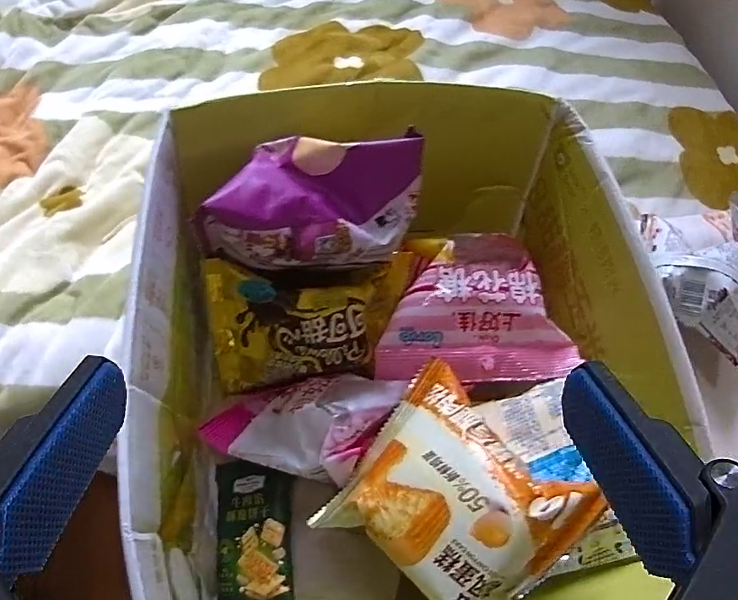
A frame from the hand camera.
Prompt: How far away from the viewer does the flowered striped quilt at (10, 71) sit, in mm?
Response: roughly 636 mm

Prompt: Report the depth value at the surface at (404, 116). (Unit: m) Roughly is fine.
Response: roughly 0.31 m

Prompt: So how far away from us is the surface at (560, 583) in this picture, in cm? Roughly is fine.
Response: roughly 24 cm

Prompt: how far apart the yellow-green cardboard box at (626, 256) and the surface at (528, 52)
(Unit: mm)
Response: roughly 721 mm

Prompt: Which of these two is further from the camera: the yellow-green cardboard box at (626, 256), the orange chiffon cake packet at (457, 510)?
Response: the yellow-green cardboard box

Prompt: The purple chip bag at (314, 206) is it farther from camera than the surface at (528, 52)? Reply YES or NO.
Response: NO

